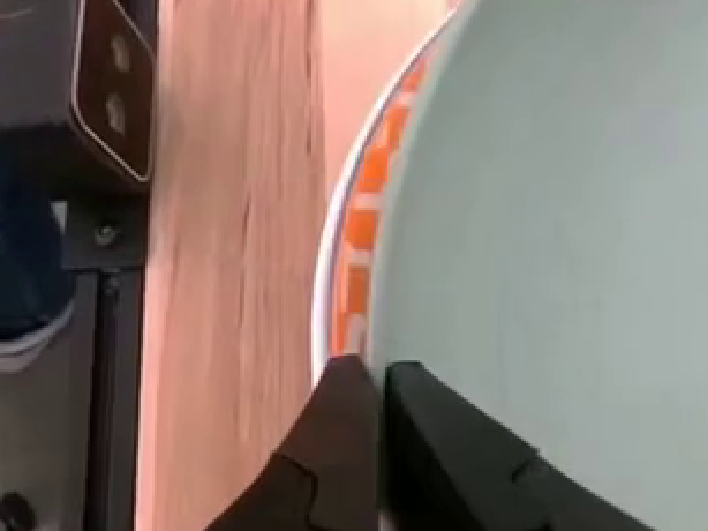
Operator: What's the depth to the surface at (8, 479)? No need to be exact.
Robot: I'd say 0.91 meters.
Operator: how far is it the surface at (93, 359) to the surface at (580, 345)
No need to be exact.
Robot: That's roughly 0.13 meters.
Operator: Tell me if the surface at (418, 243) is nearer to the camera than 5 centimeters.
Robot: no
